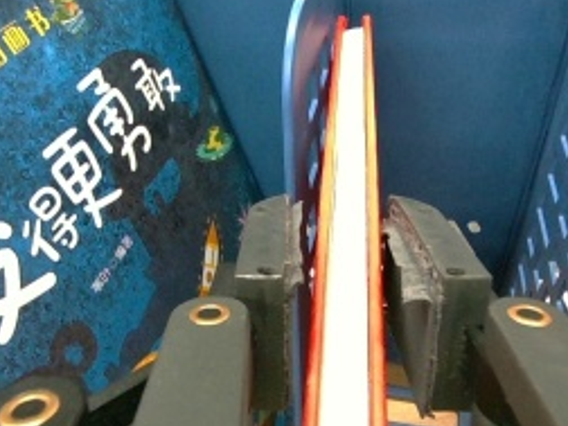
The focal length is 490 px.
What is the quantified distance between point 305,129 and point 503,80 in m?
0.11

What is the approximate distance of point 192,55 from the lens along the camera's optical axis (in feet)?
0.66

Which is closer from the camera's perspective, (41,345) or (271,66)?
(41,345)

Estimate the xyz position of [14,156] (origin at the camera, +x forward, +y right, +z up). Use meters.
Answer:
(0.126, -0.069, 0.014)

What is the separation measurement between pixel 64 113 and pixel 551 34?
16.3cm

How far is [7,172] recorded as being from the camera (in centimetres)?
12.5

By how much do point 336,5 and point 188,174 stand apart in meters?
0.09

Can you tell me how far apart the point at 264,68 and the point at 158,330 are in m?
0.11

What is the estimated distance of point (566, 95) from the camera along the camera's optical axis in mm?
169

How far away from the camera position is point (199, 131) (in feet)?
0.67

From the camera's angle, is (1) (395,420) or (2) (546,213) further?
(1) (395,420)

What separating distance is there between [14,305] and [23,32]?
0.07 meters

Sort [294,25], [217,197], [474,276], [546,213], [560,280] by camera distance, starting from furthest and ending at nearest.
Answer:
1. [217,197]
2. [546,213]
3. [560,280]
4. [294,25]
5. [474,276]

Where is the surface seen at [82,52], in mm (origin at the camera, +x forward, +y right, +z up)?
(147, -61, 48)

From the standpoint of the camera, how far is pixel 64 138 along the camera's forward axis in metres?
0.14

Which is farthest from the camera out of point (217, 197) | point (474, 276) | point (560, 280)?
point (217, 197)

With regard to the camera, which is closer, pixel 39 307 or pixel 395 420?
pixel 39 307

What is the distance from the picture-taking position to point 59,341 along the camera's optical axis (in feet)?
0.46

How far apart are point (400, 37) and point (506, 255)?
130 millimetres

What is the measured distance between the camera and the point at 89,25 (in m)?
0.15

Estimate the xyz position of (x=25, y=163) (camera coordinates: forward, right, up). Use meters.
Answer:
(0.130, -0.068, 0.013)

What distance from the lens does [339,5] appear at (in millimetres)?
165

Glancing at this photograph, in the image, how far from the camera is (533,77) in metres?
0.18
